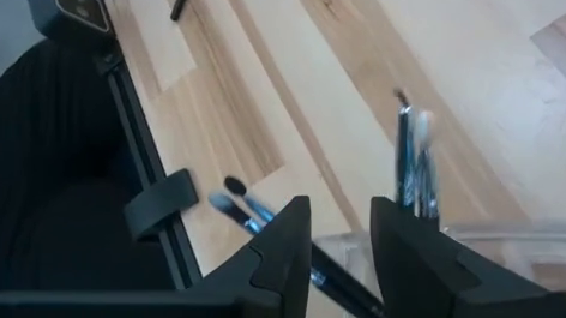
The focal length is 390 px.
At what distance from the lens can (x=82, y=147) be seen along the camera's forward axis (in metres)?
0.605

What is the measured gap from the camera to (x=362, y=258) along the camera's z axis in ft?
0.695

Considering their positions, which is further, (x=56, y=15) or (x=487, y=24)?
(x=56, y=15)

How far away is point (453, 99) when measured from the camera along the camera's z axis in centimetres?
20.7

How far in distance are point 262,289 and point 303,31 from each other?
8.70 inches

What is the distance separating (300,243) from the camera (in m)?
0.080

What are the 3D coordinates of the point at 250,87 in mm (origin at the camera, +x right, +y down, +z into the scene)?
(-22, -49, 264)

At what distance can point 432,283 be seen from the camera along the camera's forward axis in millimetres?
67

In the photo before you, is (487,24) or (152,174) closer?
(487,24)

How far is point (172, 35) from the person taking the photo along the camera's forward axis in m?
0.303

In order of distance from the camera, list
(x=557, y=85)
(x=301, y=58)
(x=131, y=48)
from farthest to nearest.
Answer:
(x=131, y=48)
(x=301, y=58)
(x=557, y=85)

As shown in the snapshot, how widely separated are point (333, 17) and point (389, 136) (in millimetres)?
88

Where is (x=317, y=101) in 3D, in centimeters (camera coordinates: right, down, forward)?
(2.1, -3.6, 24.1)

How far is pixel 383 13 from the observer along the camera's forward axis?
234 millimetres

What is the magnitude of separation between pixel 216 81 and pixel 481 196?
18.4 centimetres

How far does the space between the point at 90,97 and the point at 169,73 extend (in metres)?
0.372

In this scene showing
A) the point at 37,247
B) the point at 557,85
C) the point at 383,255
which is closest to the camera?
the point at 383,255

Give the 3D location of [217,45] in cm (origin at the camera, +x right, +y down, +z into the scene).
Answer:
(-4.7, -8.2, 28.2)

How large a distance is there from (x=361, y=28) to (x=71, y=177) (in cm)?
52.2

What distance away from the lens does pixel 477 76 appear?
8.03 inches

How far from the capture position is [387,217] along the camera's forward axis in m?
0.090

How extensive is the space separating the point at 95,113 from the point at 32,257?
0.217 meters

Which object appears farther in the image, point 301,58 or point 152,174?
point 152,174
